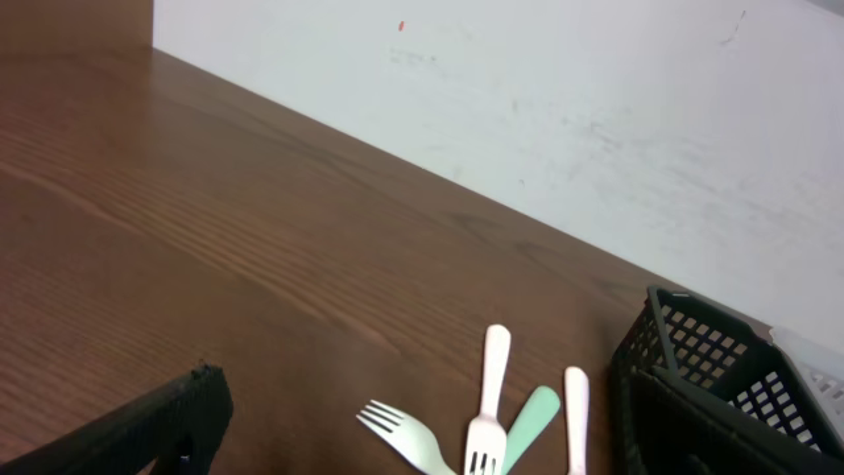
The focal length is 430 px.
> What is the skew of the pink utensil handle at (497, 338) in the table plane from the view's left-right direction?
78 deg
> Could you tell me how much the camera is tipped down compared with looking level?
31 deg
